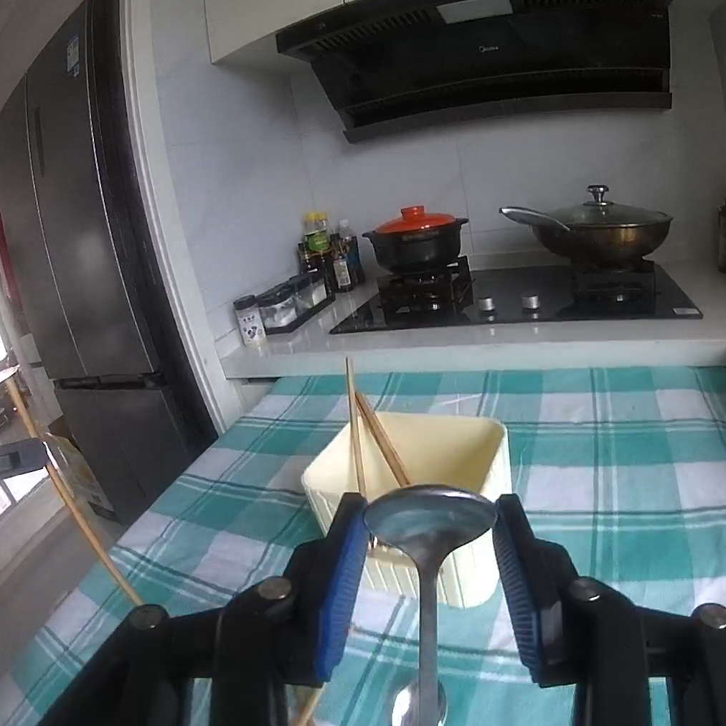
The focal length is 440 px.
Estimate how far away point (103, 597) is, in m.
0.396
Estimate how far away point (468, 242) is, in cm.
123.3
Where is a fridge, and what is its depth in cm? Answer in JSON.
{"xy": [130, 420], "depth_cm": 108.8}
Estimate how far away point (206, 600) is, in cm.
39.9
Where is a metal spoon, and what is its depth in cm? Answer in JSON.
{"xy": [405, 708], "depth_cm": 26.6}
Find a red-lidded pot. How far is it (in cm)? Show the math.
Location: (417, 242)
Endpoints: (372, 245), (460, 232)
Size in pixels = √((460 - 372)² + (245 - 232)²) = 89 px
Physical size ≈ 20.3 cm
Distance from the camera = focal length · physical size / size in pixels = 440 · 20.3 / 89 = 100.4 cm
